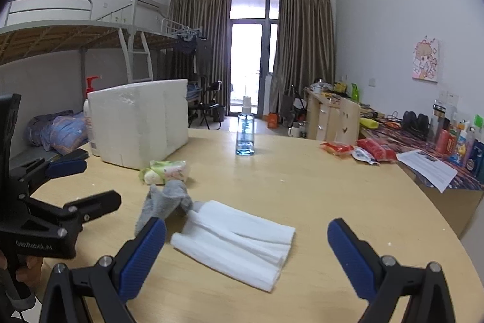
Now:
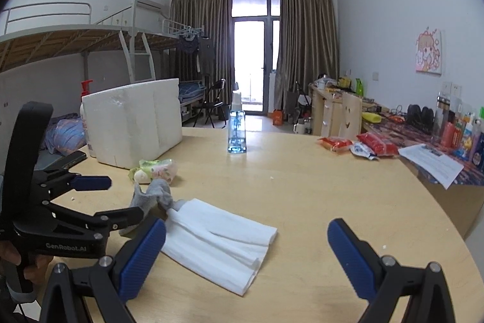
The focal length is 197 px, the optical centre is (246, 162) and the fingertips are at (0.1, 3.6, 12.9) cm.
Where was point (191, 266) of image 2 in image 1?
[217, 266]
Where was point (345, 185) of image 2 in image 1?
[350, 188]
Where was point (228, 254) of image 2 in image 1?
[253, 253]
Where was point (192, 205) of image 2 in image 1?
[211, 206]
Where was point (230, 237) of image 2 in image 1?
[254, 237]
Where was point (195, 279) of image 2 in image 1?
[219, 278]
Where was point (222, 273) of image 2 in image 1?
[249, 271]
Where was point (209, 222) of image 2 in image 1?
[231, 223]
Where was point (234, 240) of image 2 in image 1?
[258, 240]
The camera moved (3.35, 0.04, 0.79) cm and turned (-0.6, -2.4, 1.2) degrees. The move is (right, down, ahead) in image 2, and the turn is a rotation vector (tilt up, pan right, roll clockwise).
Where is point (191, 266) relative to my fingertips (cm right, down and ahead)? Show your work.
Same point in image 1: (217, 266)
Lens distortion: too large to triangulate
Depth ≈ 16.2 cm
Right of the camera ≈ -5.1 cm
Down from the camera ≈ 9.8 cm
From the fingertips = (right, down, depth) − fingertips = (-5.1, 9.8, 16.2) − (0.1, 3.6, 12.9) = (-5.2, 6.2, 3.3) cm
Between the fingers? no
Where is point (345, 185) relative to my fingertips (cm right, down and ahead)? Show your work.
Same point in image 1: (350, 188)
Lens distortion: too large to triangulate
Depth ≈ 30.0 cm
Right of the camera ≈ 16.7 cm
Down from the camera ≈ 3.8 cm
From the fingertips = (right, down, depth) − fingertips = (16.7, 3.8, 30.0) − (0.1, 3.6, 12.9) = (16.6, 0.2, 17.1) cm
Between the fingers? no
